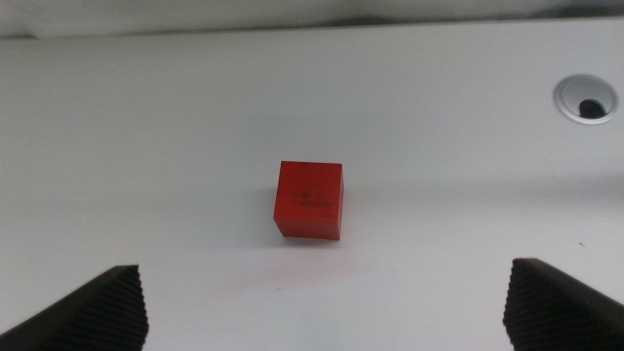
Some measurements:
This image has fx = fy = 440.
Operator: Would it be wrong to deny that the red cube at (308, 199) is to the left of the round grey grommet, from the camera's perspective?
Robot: yes
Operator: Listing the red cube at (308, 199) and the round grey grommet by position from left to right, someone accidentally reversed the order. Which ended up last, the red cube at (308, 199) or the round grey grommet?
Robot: the red cube
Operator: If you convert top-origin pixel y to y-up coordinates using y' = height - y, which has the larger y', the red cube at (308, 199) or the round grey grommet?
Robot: the round grey grommet
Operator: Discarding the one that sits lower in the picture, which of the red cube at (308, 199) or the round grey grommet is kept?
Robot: the round grey grommet
